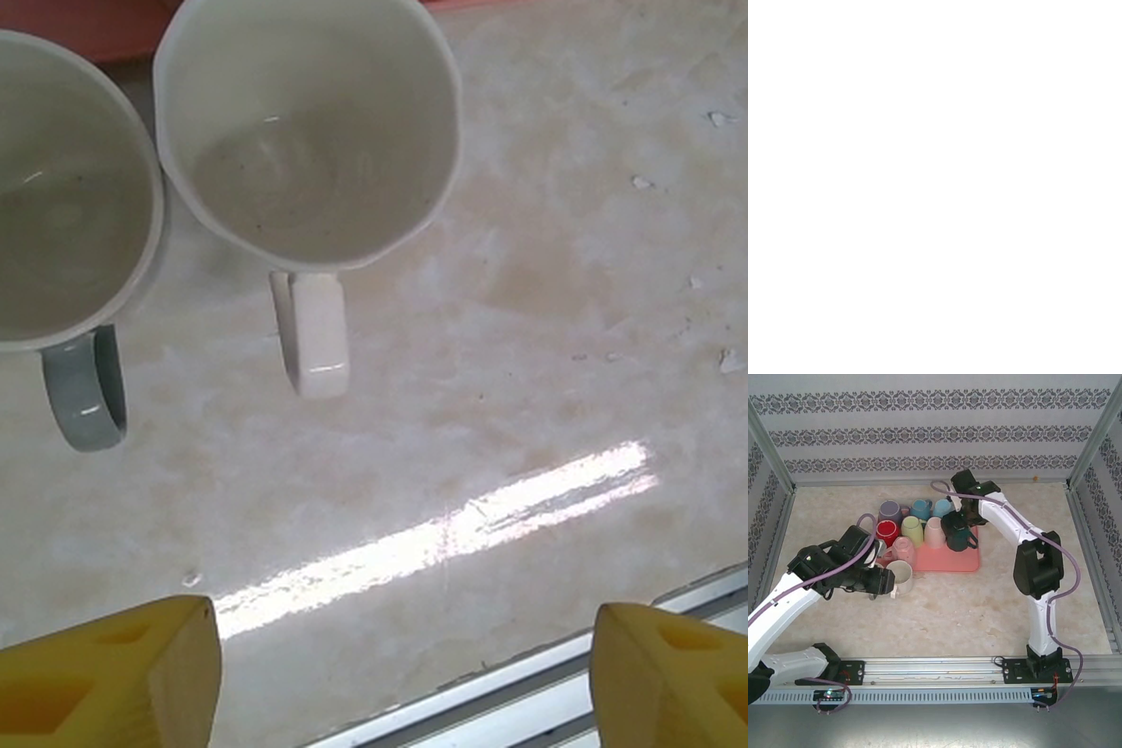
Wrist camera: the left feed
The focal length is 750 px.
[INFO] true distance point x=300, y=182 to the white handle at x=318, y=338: 11.7 centimetres
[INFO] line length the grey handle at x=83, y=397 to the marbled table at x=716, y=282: 28.5 centimetres
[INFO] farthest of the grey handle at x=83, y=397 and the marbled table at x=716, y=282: the marbled table
